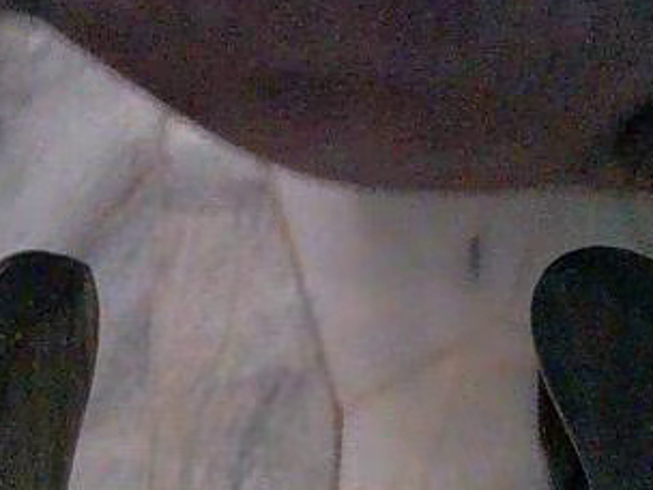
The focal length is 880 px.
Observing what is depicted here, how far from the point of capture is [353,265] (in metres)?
0.659

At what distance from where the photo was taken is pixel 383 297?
0.654 m

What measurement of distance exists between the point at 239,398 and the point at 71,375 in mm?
578

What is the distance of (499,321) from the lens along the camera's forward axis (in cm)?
64.5

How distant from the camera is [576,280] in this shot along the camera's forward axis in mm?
96

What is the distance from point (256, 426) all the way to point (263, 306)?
0.297 ft

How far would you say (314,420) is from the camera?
650 millimetres

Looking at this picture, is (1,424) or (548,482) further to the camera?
(548,482)

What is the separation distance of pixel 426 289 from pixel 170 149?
22.7 cm

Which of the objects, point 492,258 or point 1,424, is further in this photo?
point 492,258

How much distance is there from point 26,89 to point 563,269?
676 mm

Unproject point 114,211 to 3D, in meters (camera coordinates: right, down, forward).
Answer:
(-0.168, -0.027, 0.683)

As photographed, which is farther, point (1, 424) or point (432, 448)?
point (432, 448)

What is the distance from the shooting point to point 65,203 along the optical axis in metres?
0.688

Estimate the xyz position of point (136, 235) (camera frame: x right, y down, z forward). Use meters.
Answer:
(-0.149, -0.008, 0.679)

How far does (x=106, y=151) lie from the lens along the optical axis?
689mm

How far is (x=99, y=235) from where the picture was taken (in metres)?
0.682

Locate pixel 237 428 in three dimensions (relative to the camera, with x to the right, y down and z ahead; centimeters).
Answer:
(-6.7, 13.9, 65.6)

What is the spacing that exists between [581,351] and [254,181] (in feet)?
1.924

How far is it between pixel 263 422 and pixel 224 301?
0.095m

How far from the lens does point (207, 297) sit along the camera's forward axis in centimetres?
66.8
